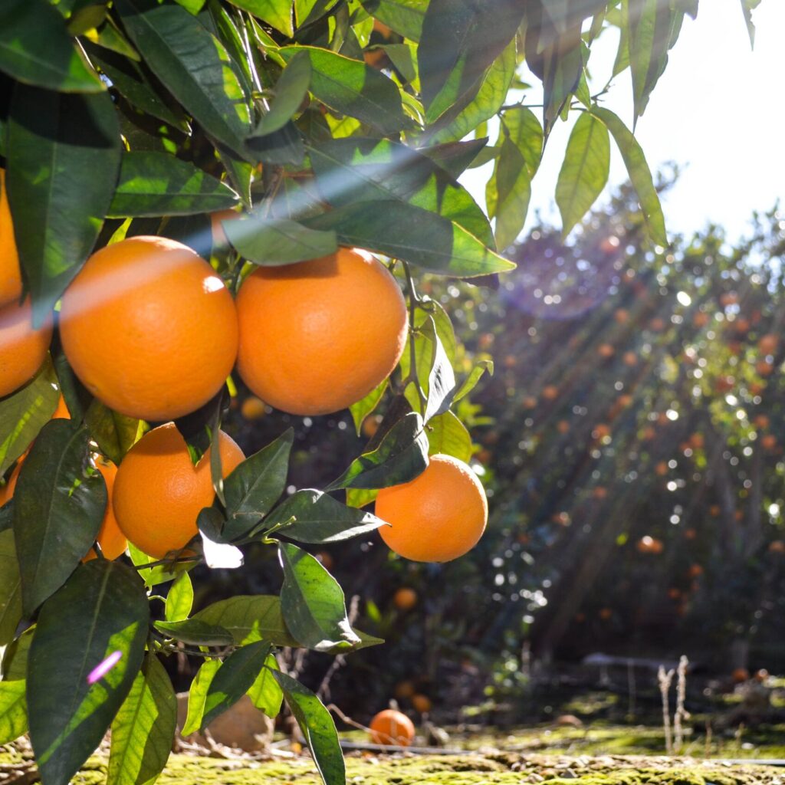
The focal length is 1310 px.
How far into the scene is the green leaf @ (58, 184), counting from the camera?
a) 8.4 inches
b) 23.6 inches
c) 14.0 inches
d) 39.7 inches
b
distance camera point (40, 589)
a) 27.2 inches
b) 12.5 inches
a
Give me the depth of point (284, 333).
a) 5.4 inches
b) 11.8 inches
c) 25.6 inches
c
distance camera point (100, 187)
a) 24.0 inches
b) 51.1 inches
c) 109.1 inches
a
